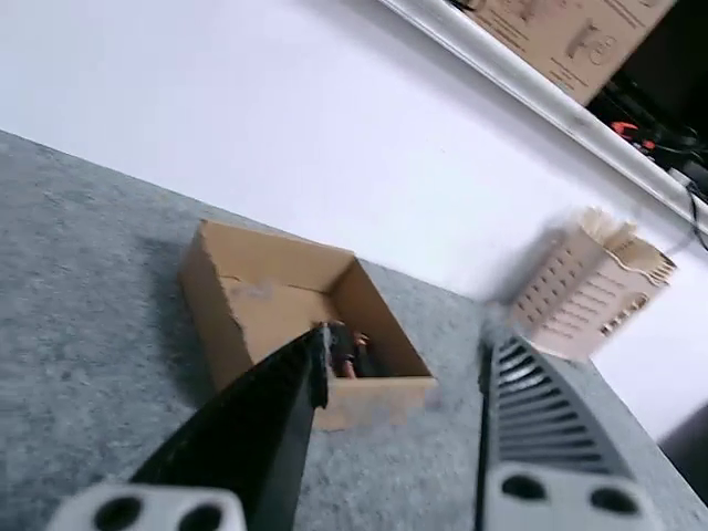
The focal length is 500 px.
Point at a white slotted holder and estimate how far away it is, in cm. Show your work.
Position in the image: (591, 281)
Opposite edges: (547, 250), (623, 324)
Size in the image = √((623 − 547)² + (324 − 250)²) = 106 px
Physical size ≈ 14.8 cm
Distance from the camera = focal length × physical size / size in the image = 500 × 14.8 / 106 = 69.8 cm
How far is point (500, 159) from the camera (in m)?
0.590
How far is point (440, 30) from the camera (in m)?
0.461
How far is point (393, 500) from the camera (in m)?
0.328
